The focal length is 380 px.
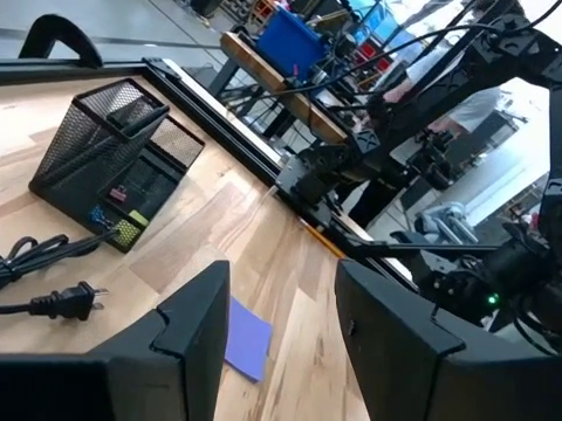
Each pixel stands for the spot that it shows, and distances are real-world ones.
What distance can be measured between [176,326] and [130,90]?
1.179 feet

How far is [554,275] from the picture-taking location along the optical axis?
475 millimetres

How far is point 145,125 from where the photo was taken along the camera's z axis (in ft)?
1.20

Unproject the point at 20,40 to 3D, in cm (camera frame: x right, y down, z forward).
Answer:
(-159.1, -104.2, 219.1)

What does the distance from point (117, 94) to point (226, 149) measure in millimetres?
314

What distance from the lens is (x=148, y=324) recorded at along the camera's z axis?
0.213ft

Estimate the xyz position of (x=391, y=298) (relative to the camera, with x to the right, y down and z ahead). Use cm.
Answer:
(2.3, 1.9, 8.1)

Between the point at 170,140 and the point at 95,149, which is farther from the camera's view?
the point at 170,140

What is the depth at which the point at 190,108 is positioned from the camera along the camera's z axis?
26.18 inches

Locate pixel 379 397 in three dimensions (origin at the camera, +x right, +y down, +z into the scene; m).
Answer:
(0.020, 0.039, 0.080)

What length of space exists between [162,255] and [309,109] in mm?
1398

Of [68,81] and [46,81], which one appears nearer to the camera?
[46,81]

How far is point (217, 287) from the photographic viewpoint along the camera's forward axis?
8.4 cm

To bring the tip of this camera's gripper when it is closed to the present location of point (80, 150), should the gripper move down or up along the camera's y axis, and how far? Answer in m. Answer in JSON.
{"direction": "up", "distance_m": 0.071}

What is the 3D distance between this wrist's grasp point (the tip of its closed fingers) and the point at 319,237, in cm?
56.0

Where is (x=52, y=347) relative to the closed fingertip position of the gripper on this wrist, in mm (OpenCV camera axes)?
(-152, 70, 126)

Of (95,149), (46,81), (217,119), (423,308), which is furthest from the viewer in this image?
(217,119)

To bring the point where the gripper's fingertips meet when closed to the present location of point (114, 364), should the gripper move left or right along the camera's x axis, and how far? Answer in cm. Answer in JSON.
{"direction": "left", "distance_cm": 1.8}

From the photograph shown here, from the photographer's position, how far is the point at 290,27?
6.105 ft

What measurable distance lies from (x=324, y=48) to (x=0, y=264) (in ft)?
6.05

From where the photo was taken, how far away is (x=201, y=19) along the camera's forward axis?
565.3cm

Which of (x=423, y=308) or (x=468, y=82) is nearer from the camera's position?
(x=423, y=308)

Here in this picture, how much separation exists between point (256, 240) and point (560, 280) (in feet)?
1.22

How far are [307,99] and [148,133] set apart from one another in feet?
4.79

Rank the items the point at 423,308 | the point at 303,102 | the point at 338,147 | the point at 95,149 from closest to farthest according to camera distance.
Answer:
the point at 423,308 → the point at 95,149 → the point at 338,147 → the point at 303,102

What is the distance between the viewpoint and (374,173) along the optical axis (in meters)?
0.64

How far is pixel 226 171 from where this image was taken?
610mm
